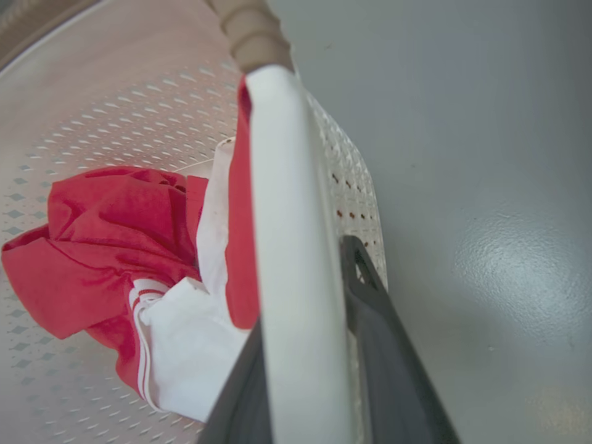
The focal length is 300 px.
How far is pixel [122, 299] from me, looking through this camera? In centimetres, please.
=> about 18.8 centimetres
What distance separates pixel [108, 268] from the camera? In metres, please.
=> about 0.190 metres
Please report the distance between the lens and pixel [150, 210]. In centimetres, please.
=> about 20.4 centimetres
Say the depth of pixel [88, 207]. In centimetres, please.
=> about 20.8 centimetres
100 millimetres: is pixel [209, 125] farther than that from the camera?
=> yes
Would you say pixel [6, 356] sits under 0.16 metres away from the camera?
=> no
